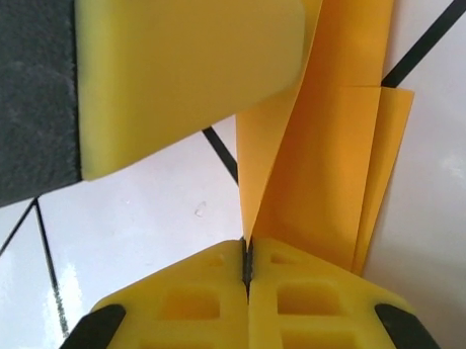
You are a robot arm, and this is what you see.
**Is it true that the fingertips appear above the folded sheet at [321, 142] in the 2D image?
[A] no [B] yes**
A

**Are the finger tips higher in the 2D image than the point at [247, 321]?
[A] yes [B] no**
A

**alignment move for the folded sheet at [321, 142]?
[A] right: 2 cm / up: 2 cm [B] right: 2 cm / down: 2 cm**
A

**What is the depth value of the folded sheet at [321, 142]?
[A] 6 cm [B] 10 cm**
B

